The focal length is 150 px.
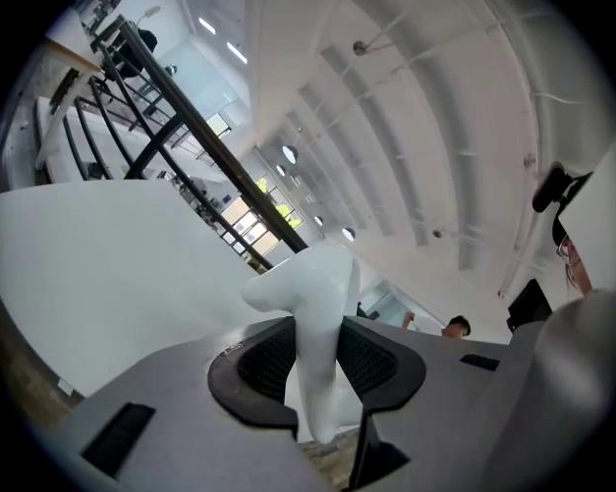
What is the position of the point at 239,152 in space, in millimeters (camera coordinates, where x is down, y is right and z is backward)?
(-3655, -2703, -5012)

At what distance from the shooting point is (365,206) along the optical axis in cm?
487.9

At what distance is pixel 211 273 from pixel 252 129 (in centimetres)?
560.2

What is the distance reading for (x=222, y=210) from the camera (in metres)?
5.76

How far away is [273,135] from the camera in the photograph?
5208mm

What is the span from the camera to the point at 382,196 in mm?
3946

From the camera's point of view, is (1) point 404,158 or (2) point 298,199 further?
(2) point 298,199

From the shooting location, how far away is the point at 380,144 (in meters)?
2.66

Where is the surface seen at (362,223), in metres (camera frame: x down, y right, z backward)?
(-0.927, 2.199, -5.821)

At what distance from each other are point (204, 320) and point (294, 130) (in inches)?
239.66

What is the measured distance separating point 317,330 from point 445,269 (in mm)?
4817

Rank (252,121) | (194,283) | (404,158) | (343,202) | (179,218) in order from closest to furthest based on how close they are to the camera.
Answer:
(194,283), (179,218), (404,158), (252,121), (343,202)

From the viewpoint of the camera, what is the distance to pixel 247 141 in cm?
466.7

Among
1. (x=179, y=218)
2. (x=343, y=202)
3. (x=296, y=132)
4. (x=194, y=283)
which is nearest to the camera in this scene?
(x=194, y=283)

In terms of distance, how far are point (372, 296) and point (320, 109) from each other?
6292mm

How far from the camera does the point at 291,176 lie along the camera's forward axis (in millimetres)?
6048

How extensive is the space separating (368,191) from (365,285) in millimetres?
3083

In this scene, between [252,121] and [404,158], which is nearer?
[404,158]

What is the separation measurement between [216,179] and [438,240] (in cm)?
730.5

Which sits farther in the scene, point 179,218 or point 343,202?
point 343,202

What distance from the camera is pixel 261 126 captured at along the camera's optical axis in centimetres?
402.2

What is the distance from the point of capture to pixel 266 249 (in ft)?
20.64

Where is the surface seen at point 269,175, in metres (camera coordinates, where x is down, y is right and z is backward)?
(-3.122, -1.696, -6.127)
